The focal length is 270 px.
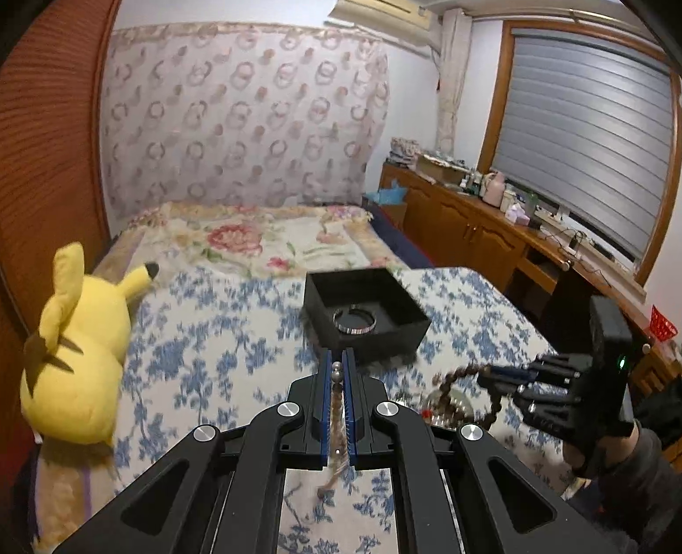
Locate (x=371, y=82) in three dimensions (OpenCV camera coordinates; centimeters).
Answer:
(25.8, -162.5, 182.5)

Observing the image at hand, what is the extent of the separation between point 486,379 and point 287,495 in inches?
8.61

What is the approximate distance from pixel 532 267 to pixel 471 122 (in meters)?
1.388

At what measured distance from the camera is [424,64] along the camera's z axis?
185.1cm

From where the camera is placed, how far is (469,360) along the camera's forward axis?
35.5 centimetres

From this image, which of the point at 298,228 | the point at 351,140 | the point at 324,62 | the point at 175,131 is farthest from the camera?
the point at 351,140

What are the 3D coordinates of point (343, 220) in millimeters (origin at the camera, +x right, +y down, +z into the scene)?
(16, -306, 1451)

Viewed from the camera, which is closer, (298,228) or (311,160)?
(298,228)

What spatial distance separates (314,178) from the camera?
7.089 feet

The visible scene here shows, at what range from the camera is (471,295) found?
506 mm

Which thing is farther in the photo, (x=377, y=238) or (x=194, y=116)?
(x=194, y=116)

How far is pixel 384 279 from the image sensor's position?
0.418 metres

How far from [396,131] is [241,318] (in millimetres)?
2387

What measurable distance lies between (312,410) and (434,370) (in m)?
0.296

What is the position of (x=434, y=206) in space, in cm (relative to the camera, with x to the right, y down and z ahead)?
(67.4, -51.0, 182.4)

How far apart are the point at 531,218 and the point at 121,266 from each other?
2.150 metres

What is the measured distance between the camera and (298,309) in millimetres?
388

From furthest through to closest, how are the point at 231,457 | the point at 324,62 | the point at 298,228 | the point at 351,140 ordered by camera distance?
1. the point at 351,140
2. the point at 324,62
3. the point at 298,228
4. the point at 231,457

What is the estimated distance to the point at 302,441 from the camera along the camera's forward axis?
67 mm

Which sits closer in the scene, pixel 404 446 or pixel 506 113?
pixel 404 446

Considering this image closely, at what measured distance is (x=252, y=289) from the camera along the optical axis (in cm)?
40.7

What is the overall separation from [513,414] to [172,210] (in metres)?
1.508

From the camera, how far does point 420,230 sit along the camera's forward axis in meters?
1.983
